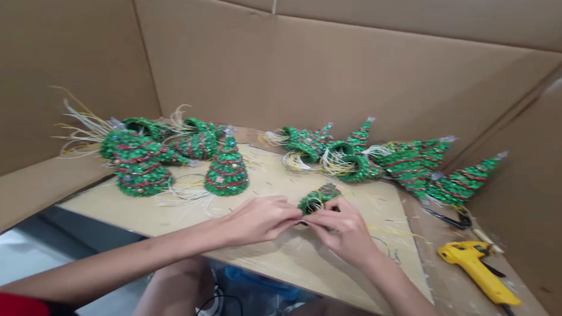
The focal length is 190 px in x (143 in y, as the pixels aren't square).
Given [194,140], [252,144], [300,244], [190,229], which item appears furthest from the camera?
[252,144]

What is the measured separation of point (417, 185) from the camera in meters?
0.526

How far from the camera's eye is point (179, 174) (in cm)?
44.7

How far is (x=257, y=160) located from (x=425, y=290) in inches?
18.87

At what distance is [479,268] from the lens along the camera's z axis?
0.334 m

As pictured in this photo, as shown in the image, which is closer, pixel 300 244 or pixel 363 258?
pixel 363 258

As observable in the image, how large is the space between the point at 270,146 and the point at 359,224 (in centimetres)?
45.7

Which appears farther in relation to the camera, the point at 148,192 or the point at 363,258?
the point at 148,192

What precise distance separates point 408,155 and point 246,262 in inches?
20.59

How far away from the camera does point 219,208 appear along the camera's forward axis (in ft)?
1.223

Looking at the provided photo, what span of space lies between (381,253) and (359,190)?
293 mm

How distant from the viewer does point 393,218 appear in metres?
0.447

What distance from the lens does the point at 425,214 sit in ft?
1.571

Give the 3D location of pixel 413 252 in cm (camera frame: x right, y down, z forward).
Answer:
(25.5, 24.4, 36.6)

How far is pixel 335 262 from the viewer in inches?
12.25

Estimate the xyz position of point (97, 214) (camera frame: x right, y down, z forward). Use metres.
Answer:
(-0.333, 0.135, 0.318)

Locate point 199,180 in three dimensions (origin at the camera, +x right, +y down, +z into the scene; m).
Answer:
(-0.192, 0.072, 0.433)

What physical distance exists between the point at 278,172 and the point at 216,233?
0.326 metres

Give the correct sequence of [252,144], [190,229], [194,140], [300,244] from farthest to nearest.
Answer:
1. [252,144]
2. [194,140]
3. [300,244]
4. [190,229]

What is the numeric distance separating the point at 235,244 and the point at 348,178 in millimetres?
390

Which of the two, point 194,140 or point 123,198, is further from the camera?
point 194,140

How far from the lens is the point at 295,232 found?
0.357m

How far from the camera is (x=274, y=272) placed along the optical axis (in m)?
0.276
